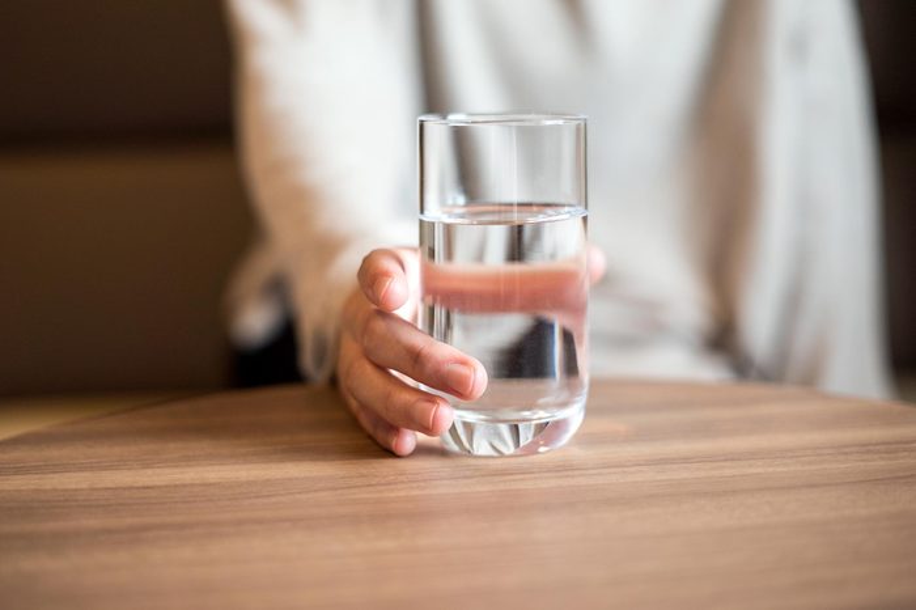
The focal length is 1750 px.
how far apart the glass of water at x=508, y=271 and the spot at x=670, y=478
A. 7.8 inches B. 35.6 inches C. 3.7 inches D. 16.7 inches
C

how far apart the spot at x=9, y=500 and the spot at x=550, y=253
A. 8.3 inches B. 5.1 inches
A

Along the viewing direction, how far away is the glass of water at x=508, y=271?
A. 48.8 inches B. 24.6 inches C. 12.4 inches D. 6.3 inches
B

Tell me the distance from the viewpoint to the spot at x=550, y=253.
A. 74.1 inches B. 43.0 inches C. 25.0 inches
C

